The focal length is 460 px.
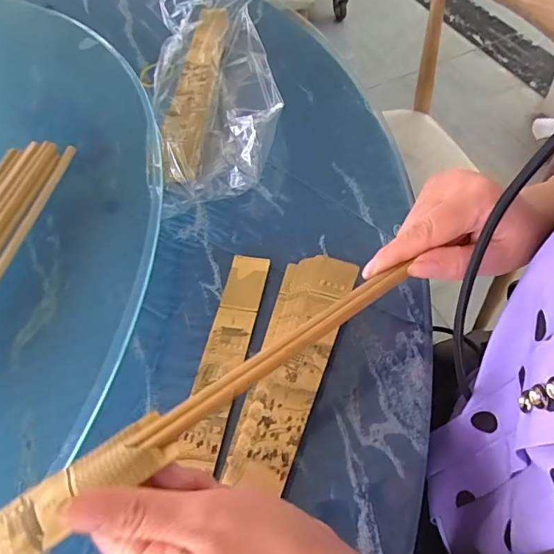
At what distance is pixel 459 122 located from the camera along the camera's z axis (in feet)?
5.270

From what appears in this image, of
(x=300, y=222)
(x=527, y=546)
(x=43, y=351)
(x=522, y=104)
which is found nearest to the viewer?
(x=527, y=546)

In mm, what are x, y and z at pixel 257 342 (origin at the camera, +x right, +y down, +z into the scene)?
(-14, 49, 348)

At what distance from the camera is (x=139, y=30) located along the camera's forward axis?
0.608 m

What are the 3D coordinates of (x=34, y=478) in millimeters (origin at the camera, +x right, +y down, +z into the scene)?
(-157, 130, 308)

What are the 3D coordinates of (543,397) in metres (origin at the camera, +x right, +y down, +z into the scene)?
(0.132, 0.059, 0.221)

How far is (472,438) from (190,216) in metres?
0.293

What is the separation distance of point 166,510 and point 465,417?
0.204 meters

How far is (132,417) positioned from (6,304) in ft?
0.505

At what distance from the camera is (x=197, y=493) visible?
202 mm

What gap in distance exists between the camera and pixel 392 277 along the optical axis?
0.258 metres

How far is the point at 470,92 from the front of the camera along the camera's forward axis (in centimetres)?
164.3

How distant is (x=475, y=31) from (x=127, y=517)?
2184 millimetres

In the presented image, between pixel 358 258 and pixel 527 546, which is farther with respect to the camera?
pixel 358 258

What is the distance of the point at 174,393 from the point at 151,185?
0.618 ft

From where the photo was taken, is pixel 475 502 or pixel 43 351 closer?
pixel 475 502

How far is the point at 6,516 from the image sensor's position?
21.5 cm

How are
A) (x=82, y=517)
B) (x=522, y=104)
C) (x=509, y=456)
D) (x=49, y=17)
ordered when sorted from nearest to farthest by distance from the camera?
1. (x=82, y=517)
2. (x=509, y=456)
3. (x=49, y=17)
4. (x=522, y=104)

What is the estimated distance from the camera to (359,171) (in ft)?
1.427

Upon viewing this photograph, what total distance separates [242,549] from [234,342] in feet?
0.564

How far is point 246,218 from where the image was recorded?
0.419 metres

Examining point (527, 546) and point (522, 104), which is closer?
point (527, 546)

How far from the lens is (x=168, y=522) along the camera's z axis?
0.634ft
